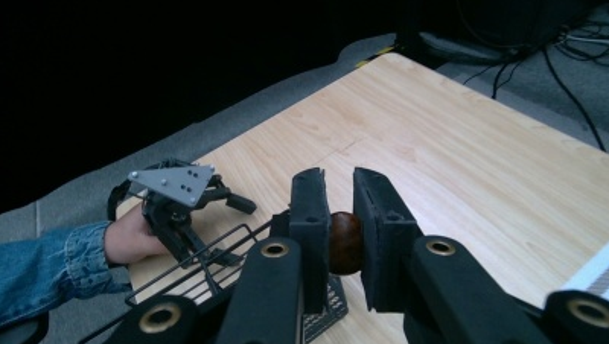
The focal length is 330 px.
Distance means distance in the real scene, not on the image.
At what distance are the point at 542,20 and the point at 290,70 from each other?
3.735ft

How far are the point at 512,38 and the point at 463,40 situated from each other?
0.665 ft

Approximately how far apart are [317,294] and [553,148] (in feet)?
1.639

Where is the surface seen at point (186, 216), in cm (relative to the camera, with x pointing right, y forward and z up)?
(-14.1, 39.9, -5.4)

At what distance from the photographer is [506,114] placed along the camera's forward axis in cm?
49.9

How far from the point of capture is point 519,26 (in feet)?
4.650

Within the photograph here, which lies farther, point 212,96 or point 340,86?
point 212,96

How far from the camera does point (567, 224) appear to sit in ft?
1.219

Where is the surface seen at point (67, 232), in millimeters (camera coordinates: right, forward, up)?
(-299, 420, -76)

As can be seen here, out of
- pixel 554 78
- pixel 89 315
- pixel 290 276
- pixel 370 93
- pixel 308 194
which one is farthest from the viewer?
pixel 554 78

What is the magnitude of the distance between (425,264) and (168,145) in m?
1.679

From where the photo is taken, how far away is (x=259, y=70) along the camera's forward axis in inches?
60.42

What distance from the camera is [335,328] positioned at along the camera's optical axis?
353 millimetres

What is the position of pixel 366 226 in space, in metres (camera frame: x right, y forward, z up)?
(0.016, 0.087, -0.014)

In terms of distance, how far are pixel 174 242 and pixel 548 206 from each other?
44.5 centimetres

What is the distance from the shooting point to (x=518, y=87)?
1446 mm

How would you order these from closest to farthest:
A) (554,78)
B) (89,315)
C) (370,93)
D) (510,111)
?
(510,111) < (370,93) < (89,315) < (554,78)

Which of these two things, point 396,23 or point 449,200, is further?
point 396,23

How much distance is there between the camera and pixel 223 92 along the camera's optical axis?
4.987 feet

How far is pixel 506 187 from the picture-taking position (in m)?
0.418

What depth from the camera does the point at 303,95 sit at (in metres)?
1.639

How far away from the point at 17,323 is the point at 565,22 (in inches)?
84.09
